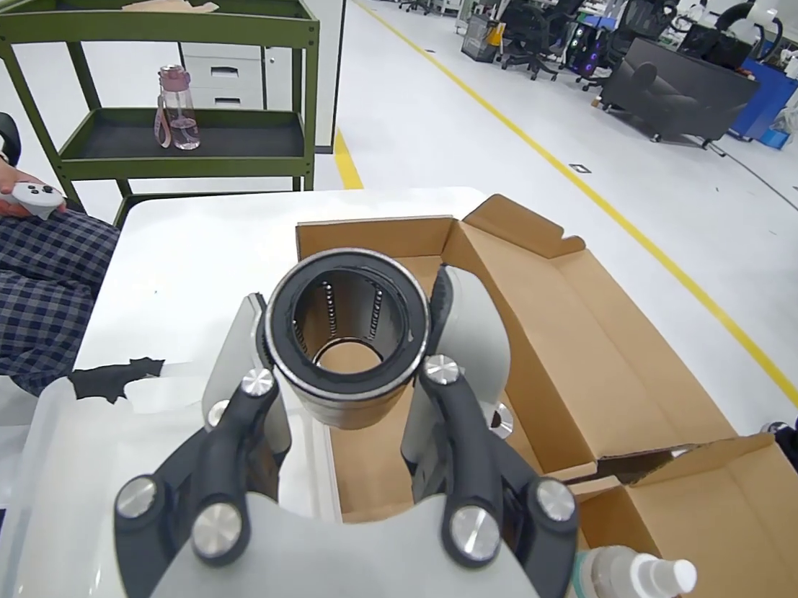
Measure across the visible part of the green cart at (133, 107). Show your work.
Physical size: about 64.8 cm
Opposite edges: (23, 105), (315, 111)
Apparent size = sqrt((315 - 23)^2 + (111 - 105)^2) = 292 px
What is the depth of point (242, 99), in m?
1.75
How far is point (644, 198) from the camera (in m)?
2.03
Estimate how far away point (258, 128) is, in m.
1.14
